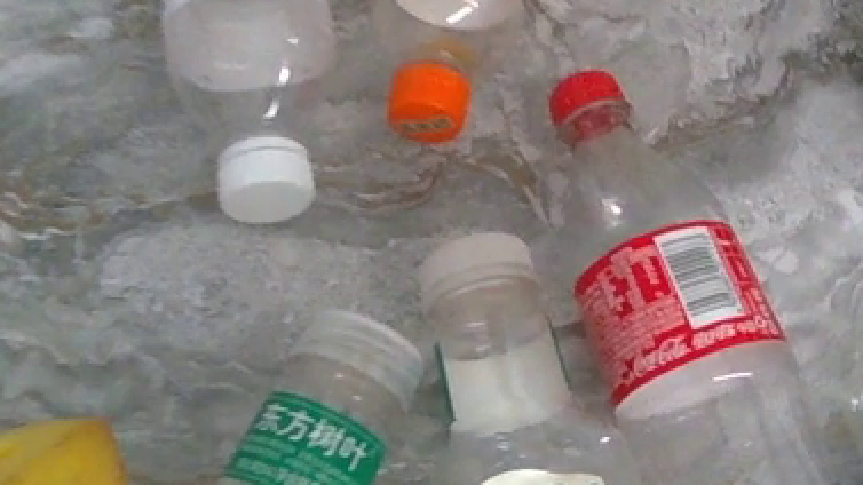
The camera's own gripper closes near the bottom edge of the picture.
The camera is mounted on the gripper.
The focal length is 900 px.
How far left or right of the fingertips is the white-capped bottle at (248, 19) (millimetres)?
Left 113 millimeters

If the hand keeps moving straight where it points, how far until the fingertips are level with the white-capped bottle at (248, 19) (millimetres)?
238 millimeters

